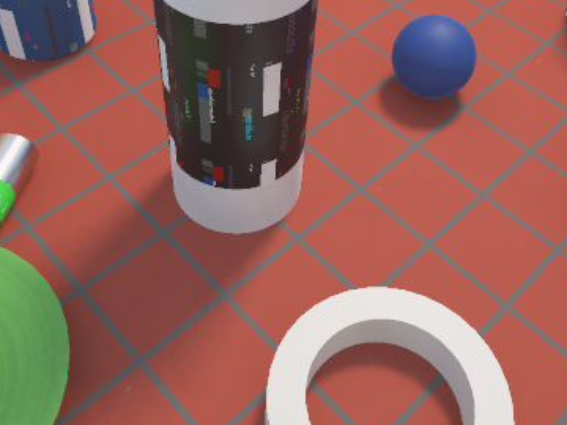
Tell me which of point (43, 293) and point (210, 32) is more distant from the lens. point (43, 293)
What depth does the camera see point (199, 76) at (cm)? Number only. 31.4
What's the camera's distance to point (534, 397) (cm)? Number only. 35.7
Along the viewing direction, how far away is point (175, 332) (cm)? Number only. 37.0
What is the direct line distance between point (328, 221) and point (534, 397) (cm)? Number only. 14.1
